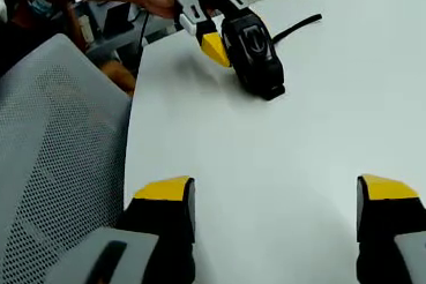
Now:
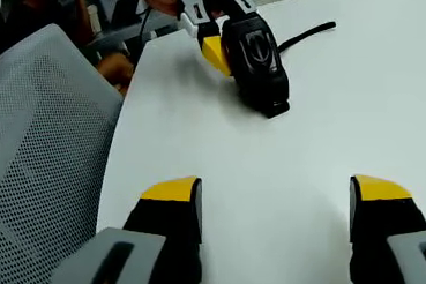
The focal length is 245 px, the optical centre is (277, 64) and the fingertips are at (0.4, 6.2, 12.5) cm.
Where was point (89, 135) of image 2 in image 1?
[103, 137]
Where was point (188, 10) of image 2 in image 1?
[186, 11]
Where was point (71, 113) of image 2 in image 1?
[85, 117]
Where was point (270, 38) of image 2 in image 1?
[264, 32]
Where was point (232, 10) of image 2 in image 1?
[227, 8]
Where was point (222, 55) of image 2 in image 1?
[221, 50]
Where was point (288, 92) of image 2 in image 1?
[283, 78]
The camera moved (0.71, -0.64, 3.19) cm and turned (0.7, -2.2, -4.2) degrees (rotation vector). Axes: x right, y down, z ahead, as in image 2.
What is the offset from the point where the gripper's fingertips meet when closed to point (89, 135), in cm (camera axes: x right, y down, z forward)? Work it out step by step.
Match in image 1: (103, 137)
Lens distortion: too large to triangulate
Estimated depth ≈ 21.8 cm
Right of the camera ≈ -22.4 cm
Down from the camera ≈ 8.5 cm
Offset = (right, down, depth) − fingertips = (-22.4, 8.5, 21.8) − (0.4, 6.2, 12.5) = (-22.8, 2.3, 9.3) cm
Between the fingers? no
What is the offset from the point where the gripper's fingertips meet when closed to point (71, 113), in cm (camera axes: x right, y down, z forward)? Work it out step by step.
Match in image 1: (85, 117)
Lens distortion: too large to triangulate
Estimated depth ≈ 20.6 cm
Right of the camera ≈ -24.3 cm
Down from the camera ≈ 5.8 cm
Offset = (right, down, depth) − fingertips = (-24.3, 5.8, 20.6) − (0.4, 6.2, 12.5) = (-24.7, -0.4, 8.1) cm
Between the fingers? no
